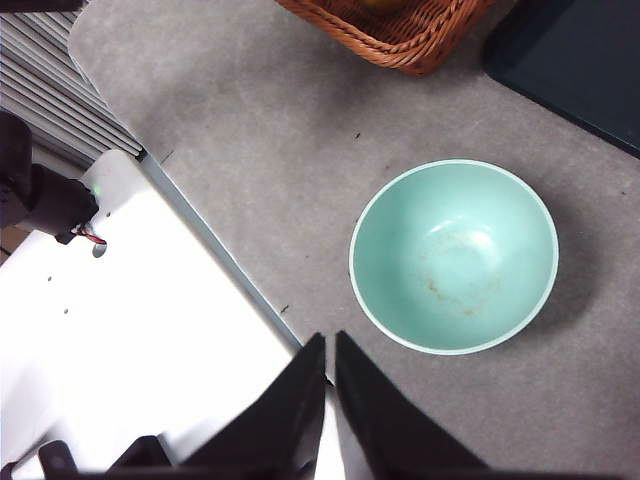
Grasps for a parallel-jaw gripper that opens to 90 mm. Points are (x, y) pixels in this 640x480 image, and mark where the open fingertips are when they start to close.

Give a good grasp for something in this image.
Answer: [[354, 308], [420, 278]]

